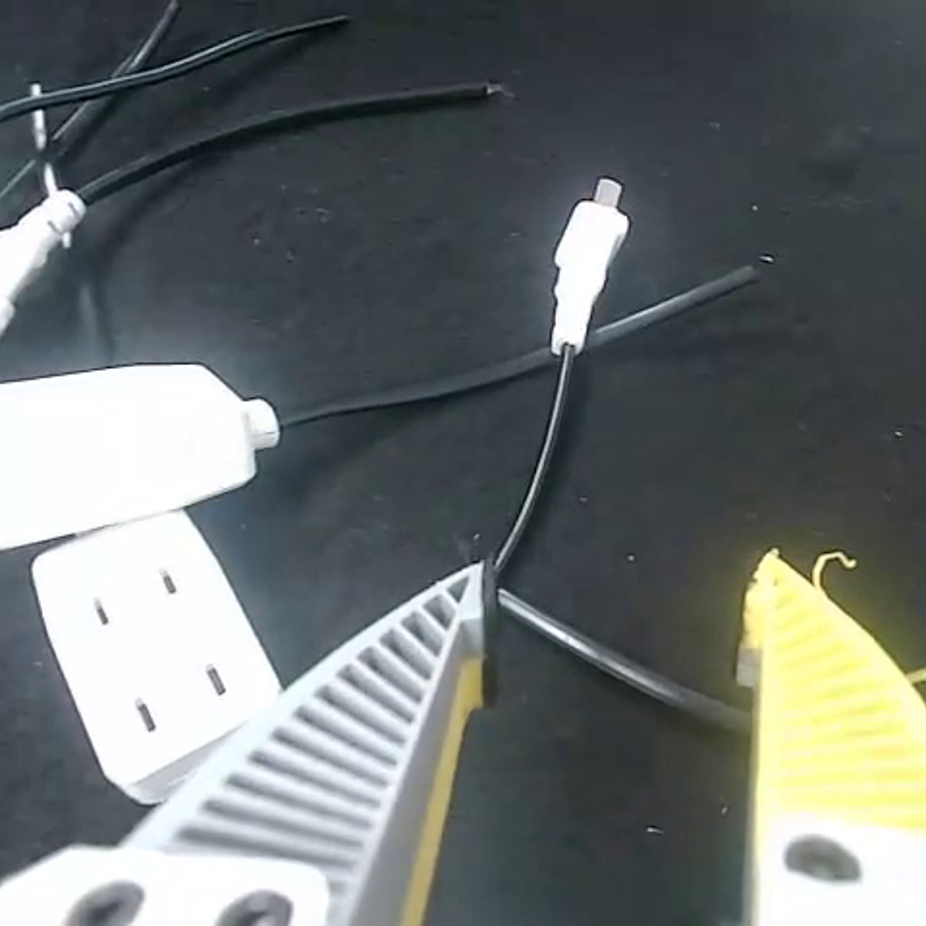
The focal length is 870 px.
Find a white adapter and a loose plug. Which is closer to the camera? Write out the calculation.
White adapter: pixel (105, 454), depth ≈ 15.6 cm
Loose plug: pixel (591, 240), depth ≈ 22.9 cm
Depths: 15.6 < 22.9
Answer: white adapter
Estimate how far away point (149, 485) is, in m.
0.163
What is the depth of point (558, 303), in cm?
22.8
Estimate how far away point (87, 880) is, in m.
0.069
